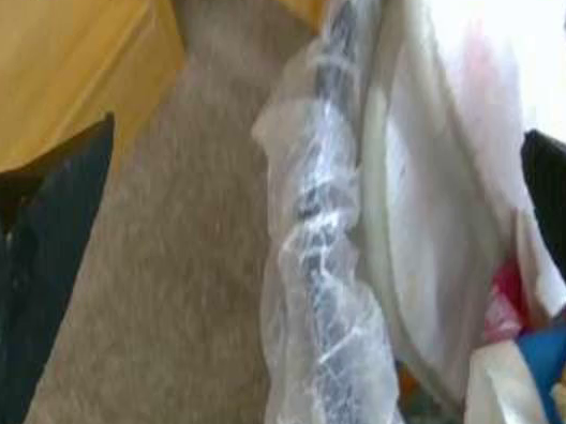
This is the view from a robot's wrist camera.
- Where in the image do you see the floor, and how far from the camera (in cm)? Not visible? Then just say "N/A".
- <181, 275>, 42.8 centimeters
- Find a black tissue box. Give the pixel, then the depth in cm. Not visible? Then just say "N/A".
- N/A
